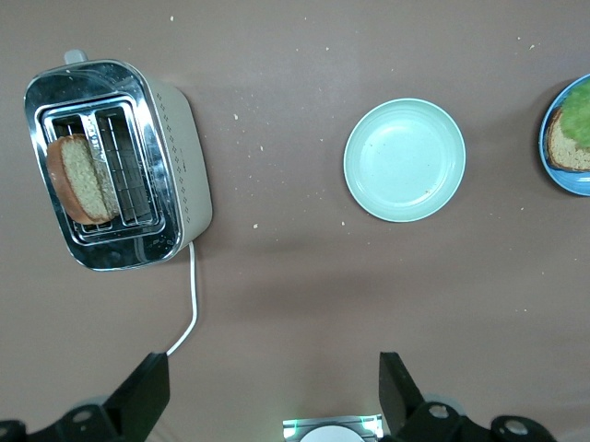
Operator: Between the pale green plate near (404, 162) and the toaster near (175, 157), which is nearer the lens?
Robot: toaster
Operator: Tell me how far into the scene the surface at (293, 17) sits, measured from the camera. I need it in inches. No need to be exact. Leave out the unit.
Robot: 22
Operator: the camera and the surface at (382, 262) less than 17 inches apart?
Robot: No.
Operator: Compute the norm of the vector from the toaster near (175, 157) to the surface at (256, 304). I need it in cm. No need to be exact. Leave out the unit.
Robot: 32
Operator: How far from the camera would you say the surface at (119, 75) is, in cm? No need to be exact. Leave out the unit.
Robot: 40
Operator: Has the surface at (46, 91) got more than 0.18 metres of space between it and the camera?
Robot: Yes.
